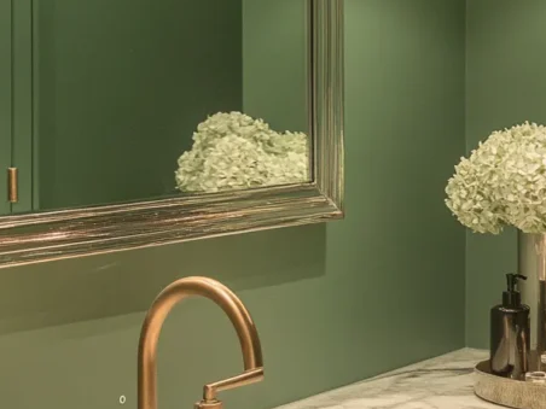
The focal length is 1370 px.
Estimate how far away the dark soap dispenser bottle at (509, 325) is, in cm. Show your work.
Edge pixels: (510, 273), (508, 377)
Actual size: about 15.5 cm
Apparent size = sqrt((510 - 508)^2 + (377 - 273)^2) = 104 px
Distance from the camera = focal length * actual size / apparent size = 1370 * 15.5 / 104 = 204.2 cm
